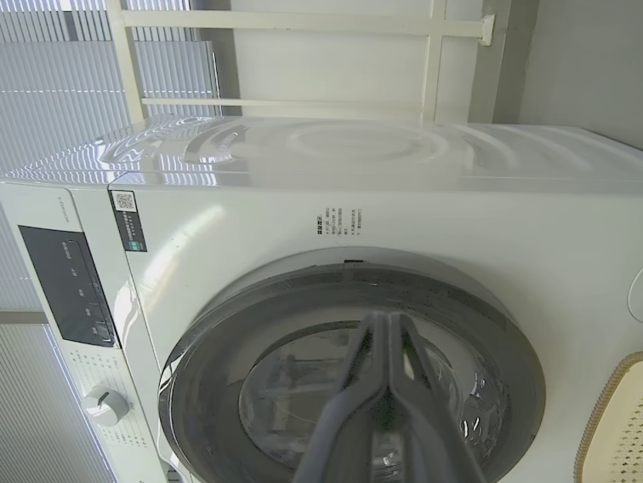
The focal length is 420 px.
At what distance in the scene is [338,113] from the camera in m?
1.153

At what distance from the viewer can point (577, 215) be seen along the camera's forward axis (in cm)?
39.5

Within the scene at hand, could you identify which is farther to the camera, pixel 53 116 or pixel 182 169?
pixel 53 116

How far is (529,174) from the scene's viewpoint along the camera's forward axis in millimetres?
447

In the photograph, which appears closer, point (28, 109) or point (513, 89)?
point (513, 89)

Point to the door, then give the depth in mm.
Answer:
(511,411), 458 mm

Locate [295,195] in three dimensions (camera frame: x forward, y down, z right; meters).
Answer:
(0.410, -0.044, -0.024)

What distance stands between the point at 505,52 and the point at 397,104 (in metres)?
0.297

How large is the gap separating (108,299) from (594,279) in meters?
0.539

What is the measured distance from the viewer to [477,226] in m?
0.408

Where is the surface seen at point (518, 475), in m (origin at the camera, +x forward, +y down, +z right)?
(0.575, 0.350, 0.292)

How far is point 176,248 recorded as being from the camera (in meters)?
0.444

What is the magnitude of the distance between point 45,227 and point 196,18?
2.436 feet

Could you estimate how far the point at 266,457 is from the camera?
0.577m

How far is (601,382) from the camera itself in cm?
49.0

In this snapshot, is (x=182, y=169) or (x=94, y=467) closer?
(x=182, y=169)

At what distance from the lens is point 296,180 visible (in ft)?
1.413

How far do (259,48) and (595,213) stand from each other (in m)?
0.953
